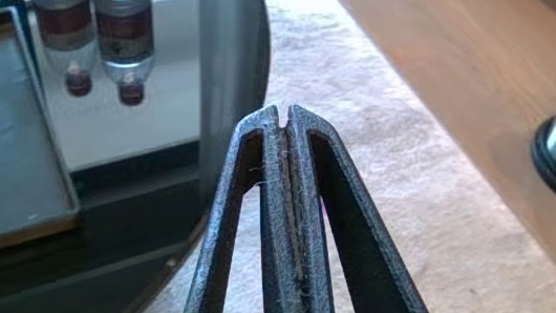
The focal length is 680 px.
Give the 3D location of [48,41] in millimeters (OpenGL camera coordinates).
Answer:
(-200, 99, -582)

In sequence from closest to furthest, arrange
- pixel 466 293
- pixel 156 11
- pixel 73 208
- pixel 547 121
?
pixel 73 208 < pixel 156 11 < pixel 466 293 < pixel 547 121

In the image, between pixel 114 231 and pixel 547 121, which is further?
pixel 547 121

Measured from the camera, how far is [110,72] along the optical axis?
1.835 ft

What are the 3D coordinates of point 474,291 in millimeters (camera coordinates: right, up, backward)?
(271, -191, -980)

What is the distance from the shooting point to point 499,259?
1.02 m

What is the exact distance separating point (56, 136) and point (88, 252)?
110 mm

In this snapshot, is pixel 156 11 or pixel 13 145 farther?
pixel 156 11

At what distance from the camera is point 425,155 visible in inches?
45.49

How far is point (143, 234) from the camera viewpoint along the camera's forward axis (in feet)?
1.48

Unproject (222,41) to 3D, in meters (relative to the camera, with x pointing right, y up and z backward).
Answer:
(-0.050, 0.099, -0.599)

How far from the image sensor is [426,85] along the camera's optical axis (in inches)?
50.85

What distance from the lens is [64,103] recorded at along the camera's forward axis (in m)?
0.53

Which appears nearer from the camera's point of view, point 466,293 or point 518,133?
point 466,293

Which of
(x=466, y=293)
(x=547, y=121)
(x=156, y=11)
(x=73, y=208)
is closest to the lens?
(x=73, y=208)

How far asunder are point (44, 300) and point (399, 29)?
111.9 centimetres

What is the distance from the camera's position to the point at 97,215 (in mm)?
457

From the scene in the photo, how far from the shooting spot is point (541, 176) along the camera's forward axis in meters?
1.16

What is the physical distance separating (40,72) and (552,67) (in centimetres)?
109.5

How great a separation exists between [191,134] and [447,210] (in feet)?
2.15

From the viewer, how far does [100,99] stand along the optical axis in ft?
1.76

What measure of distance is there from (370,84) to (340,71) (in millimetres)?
63

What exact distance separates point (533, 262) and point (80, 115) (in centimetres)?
75.0
